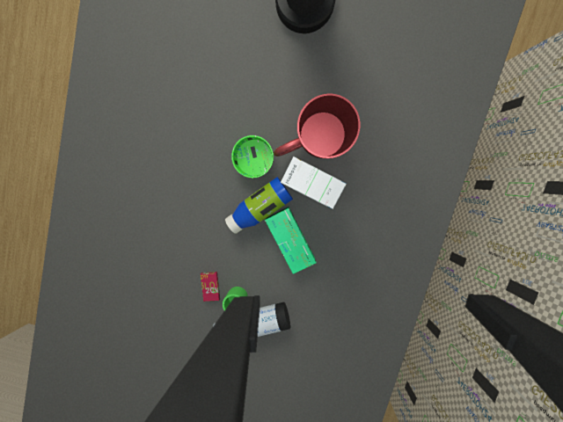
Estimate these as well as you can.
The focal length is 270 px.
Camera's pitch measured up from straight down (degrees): 8°
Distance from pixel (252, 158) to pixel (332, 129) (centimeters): 13.5 centimeters
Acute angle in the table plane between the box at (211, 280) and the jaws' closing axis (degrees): 86°
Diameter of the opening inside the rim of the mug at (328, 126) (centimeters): 7.9 centimeters
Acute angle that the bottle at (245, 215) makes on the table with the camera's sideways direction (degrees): 35°
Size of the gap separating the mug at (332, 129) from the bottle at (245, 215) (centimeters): 3.2 centimeters
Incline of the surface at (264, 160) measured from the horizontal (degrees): 0°
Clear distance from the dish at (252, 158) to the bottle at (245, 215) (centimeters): 1.5 centimeters
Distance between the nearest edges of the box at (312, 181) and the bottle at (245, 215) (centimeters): 0.5 centimeters
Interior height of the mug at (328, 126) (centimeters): 7.4 centimeters
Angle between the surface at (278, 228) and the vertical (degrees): 90°
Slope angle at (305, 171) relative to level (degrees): 0°
